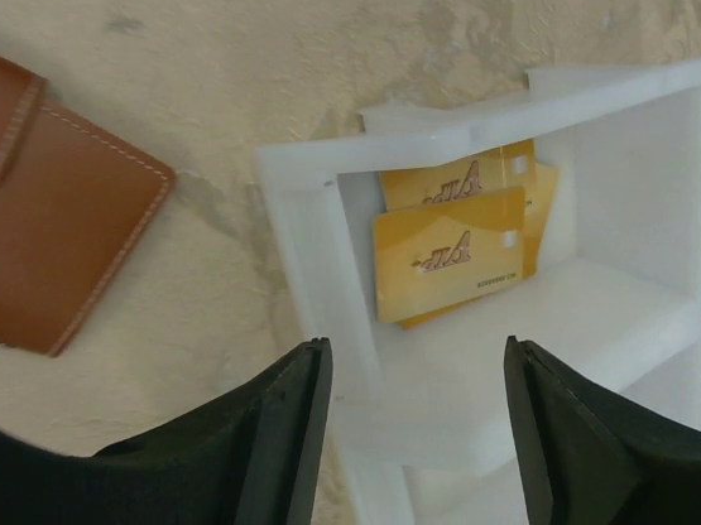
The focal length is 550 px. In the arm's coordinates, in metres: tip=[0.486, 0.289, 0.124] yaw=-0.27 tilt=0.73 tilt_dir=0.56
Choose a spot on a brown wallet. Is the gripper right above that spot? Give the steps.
Brown wallet: pixel (24, 196)
Where the gripper would land: (330, 298)
Error right in the picture ≈ -0.086 m
Error up in the picture ≈ 0.042 m
Picture right, in the arm's axes = (cos(yaw), sin(yaw)) = (cos(-0.27), sin(-0.27)) = (0.964, -0.267)
Picture up, in the arm's axes = (-sin(yaw), cos(yaw)) = (0.267, 0.964)
Move = error right × picture right + error up × picture up = -0.086 × (0.964, -0.267) + 0.042 × (0.267, 0.964) = (-0.072, 0.063) m
Target = tip + move = (0.486, 0.289) + (-0.072, 0.063) = (0.414, 0.352) m
Length of the move = √((-0.072)² + 0.063²) = 0.096 m
Lined up (within 0.02 m)? 0.096 ≥ 0.02, so no
